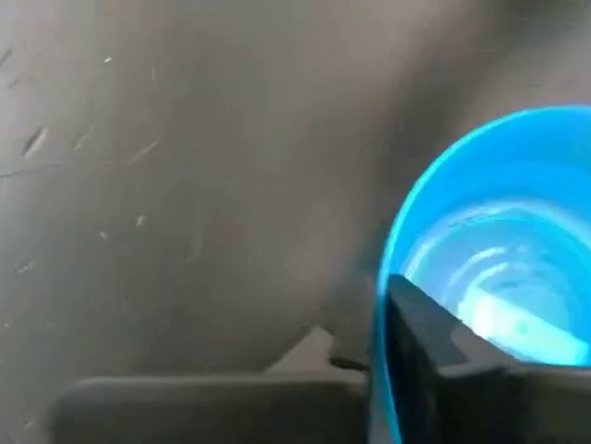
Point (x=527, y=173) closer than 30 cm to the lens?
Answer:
yep
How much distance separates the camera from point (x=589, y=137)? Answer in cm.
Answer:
11.5 cm
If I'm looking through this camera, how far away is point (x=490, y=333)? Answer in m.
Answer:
0.123 m
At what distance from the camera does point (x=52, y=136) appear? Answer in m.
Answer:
0.137 m
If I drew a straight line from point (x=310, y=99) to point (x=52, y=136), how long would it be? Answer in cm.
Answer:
8.7 cm
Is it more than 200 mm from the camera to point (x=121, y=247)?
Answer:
nope
